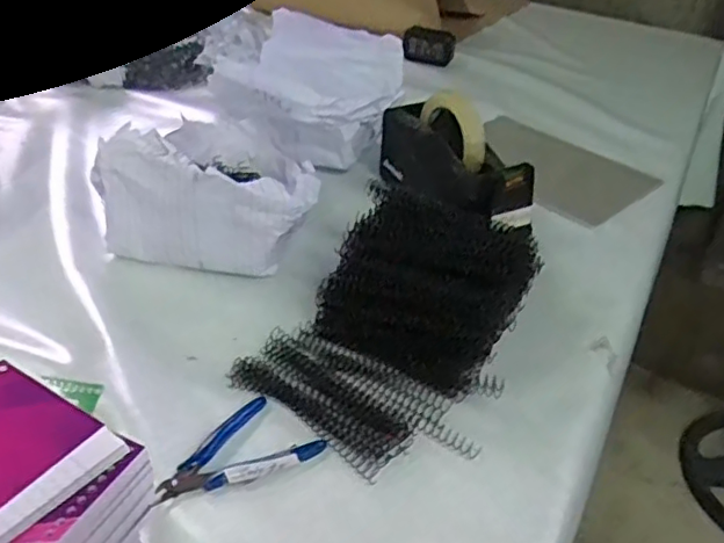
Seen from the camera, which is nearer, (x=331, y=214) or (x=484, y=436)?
(x=484, y=436)

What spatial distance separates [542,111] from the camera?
1.113 metres

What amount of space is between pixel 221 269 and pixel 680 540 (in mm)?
1182

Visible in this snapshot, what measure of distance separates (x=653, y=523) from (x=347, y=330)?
3.539 feet

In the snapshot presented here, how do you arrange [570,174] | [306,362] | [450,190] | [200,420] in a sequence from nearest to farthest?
[200,420] < [306,362] < [450,190] < [570,174]

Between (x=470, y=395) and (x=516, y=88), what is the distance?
735 mm

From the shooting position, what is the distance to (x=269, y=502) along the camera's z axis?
0.462 m

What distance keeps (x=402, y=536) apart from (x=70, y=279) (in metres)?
0.417

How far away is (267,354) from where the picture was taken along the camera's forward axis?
0.577m

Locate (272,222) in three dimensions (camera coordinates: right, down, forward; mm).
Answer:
(-82, -45, 615)

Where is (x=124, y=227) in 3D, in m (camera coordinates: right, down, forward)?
(-0.235, -0.043, 0.666)

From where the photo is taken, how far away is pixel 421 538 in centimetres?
45.1

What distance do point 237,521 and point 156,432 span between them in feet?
0.336

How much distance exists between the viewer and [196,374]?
1.849 feet

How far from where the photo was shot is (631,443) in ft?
5.035

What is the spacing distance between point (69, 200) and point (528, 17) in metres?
1.018

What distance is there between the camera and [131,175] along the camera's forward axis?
0.628 m

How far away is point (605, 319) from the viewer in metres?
0.625

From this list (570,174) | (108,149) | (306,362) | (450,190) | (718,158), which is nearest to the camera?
(306,362)

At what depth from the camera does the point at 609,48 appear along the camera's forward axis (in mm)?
1221

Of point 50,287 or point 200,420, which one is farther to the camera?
point 50,287

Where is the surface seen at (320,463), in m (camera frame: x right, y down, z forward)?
(-0.030, 0.140, 0.492)
